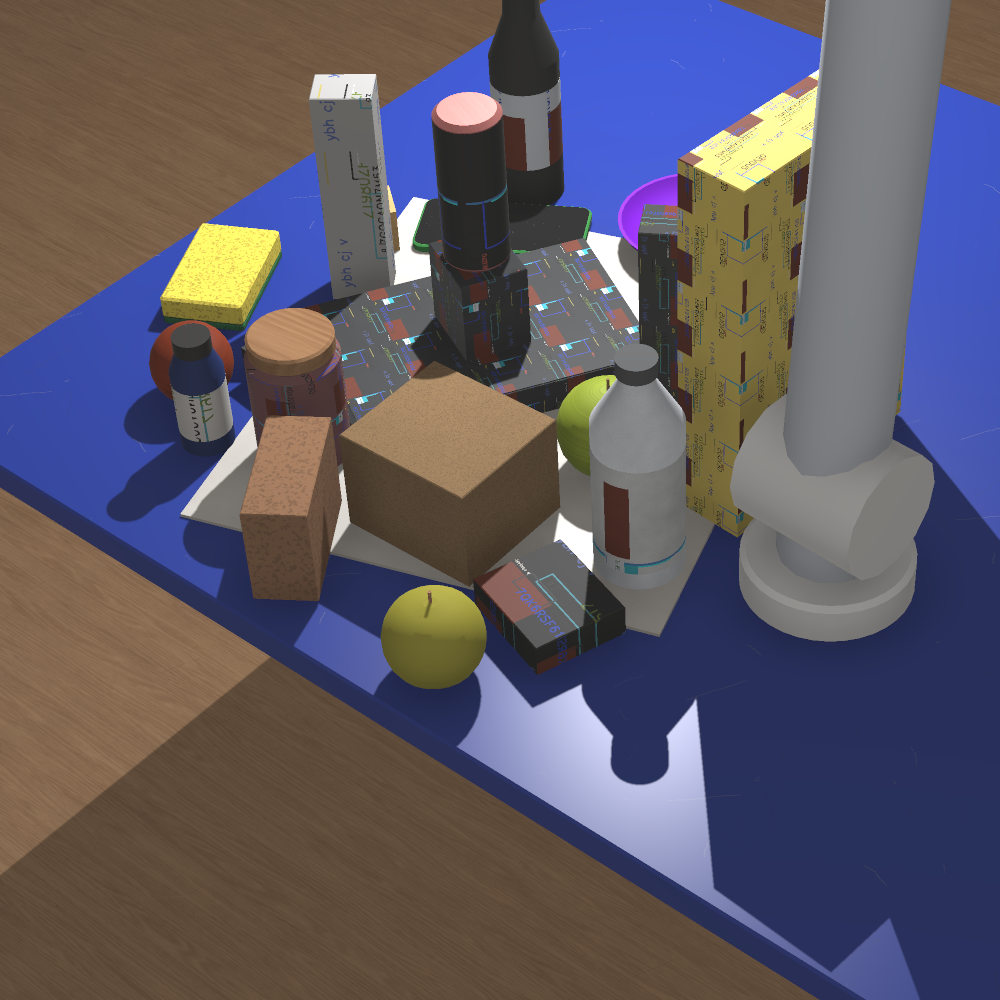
Camera-to-surface at column 635, row 553 range? Answer: 1.69 m
I'd like the distance from the camera to the jar at column 296, row 370. Answer: 1.75 m
Where along the depth axis is the surface at column 309, row 280, counting from the camera? Answer: 2.01 m
which is deeper the box at column 291, row 508 or the sponge at column 222, row 276 Answer: the sponge
Is the surface at column 205, row 747 at a shallower depth than the surface at column 739, row 622? Reply YES or NO. Answer: NO
